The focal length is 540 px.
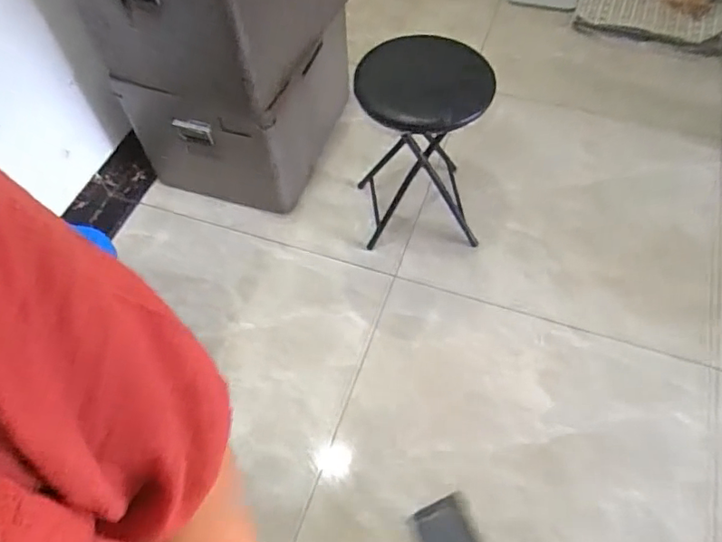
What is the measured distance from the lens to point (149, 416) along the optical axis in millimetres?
259

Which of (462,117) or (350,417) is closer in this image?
(462,117)

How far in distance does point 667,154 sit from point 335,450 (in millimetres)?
1252

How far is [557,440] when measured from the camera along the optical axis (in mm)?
1170

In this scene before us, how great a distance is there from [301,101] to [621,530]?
1207 millimetres

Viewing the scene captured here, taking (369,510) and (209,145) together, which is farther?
(209,145)

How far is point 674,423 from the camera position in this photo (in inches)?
46.95

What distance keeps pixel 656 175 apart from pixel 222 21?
47.82 inches

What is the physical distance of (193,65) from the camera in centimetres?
115.9

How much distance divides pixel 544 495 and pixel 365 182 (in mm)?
927

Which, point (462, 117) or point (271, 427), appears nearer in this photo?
point (462, 117)

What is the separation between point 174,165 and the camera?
1485 mm

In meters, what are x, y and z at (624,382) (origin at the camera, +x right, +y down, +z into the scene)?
(0.591, 0.249, 1.227)

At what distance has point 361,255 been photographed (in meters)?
1.454

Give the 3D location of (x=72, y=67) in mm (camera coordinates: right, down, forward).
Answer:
(-710, -500, 1331)

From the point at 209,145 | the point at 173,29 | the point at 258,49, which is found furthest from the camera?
the point at 209,145

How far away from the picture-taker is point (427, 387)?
1.265 meters

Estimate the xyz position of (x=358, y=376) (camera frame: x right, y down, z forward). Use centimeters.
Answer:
(-0.7, 24.9, 127.9)

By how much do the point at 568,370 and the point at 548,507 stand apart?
0.307 metres

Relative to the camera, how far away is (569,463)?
1145 mm

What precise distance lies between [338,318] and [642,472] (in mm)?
742

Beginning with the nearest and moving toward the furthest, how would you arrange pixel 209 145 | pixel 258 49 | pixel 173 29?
pixel 173 29, pixel 258 49, pixel 209 145

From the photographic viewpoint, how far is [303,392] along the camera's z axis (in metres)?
1.266
